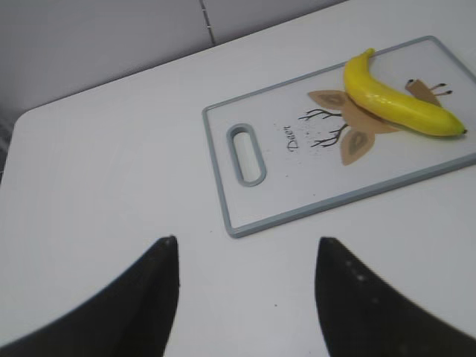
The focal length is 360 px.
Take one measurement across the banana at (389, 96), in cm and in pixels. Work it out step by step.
Actual size ≈ 15.8 cm
Edge pixels: (347, 62), (437, 135)
Apparent size = √((437 - 347)² + (135 - 62)²) = 116 px
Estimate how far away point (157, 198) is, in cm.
49.1
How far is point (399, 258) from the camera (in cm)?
37.7
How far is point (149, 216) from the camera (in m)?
0.477
